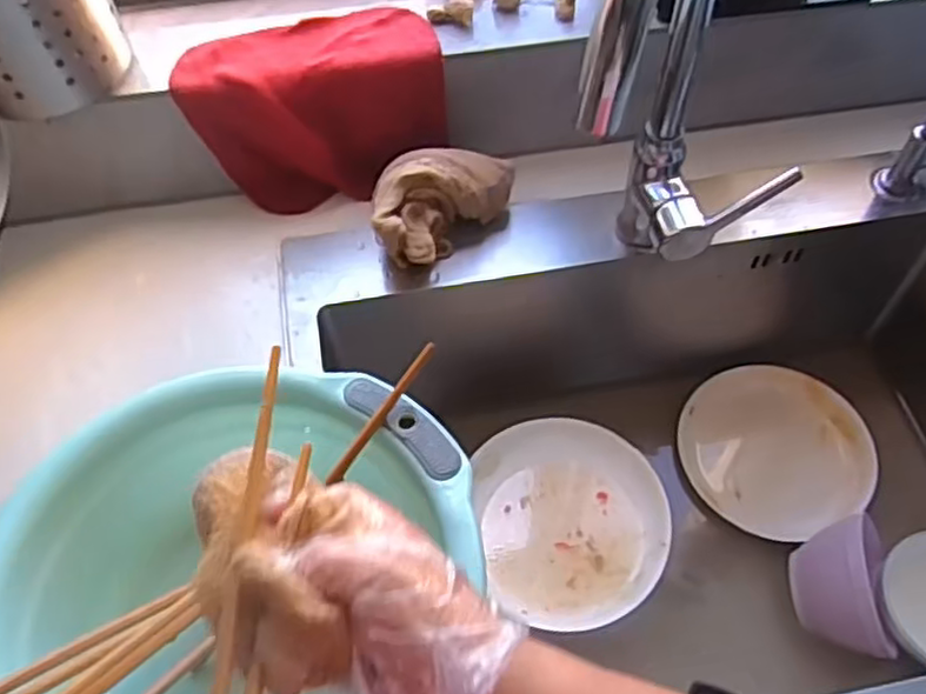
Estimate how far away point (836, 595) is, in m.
0.60
